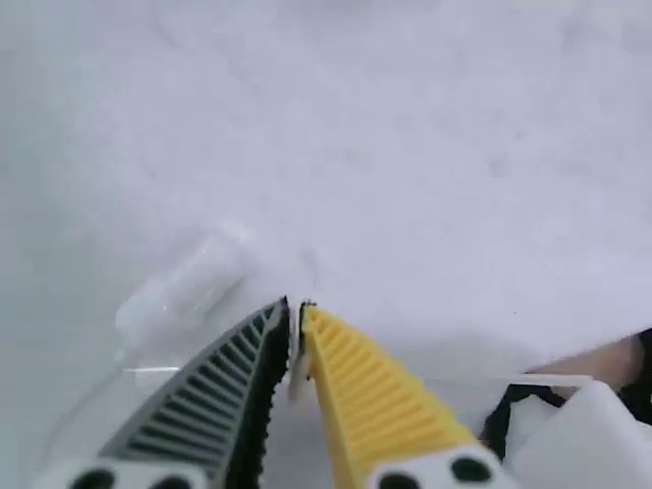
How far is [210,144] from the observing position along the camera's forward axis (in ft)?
0.454

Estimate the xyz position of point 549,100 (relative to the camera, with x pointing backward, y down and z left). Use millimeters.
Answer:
(-131, -40, -66)

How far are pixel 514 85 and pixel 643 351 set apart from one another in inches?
4.25

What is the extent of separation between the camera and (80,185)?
14.6 cm

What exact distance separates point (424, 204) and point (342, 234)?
1.08 inches

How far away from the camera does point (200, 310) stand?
162mm

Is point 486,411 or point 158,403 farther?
point 486,411

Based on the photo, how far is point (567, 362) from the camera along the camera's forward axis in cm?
16.6

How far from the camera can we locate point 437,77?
129mm

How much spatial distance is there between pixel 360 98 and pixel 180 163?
5.7 cm

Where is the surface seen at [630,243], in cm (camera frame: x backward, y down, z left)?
(-14.7, 0.1, -10.0)

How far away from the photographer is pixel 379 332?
6.44 inches

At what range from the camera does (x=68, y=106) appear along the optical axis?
0.136 meters

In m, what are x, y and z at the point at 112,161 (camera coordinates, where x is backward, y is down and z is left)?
(-0.142, -0.024, 0.062)

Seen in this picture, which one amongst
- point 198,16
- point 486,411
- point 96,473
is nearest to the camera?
point 96,473

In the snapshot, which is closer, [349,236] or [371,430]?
[371,430]

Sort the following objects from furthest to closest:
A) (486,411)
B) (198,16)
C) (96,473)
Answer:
(486,411), (198,16), (96,473)

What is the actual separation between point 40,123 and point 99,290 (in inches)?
2.25

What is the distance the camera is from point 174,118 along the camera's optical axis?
13.5 cm

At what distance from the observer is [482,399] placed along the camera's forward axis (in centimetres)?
17.4

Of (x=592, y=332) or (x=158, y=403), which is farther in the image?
(x=592, y=332)

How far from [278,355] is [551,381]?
111 millimetres

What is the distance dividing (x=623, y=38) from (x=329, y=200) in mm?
92
